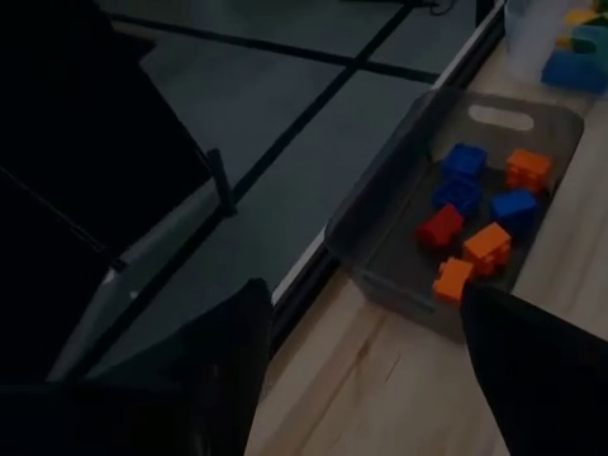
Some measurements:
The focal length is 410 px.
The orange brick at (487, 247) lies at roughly 32.0 cm from the camera.
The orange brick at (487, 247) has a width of 3.6 cm.
